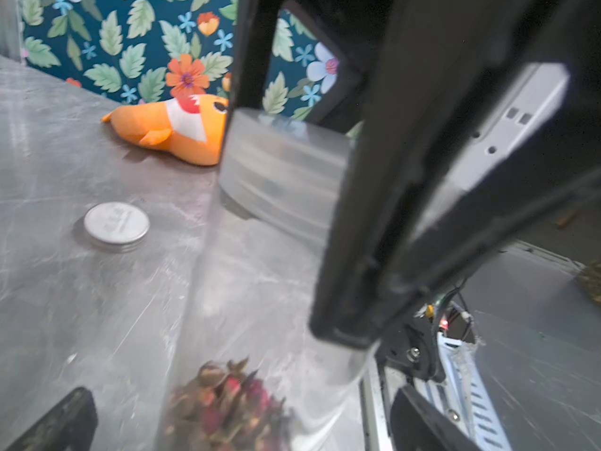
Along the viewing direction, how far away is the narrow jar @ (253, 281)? Close to 7.2 centimetres.
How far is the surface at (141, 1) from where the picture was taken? It's roughly 52.9 centimetres from the lens.
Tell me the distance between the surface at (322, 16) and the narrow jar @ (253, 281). roughly 8.3 centimetres
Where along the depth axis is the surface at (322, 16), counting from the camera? 10.3 centimetres or so.
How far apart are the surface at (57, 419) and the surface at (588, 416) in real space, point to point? I'd say 52.1 centimetres.
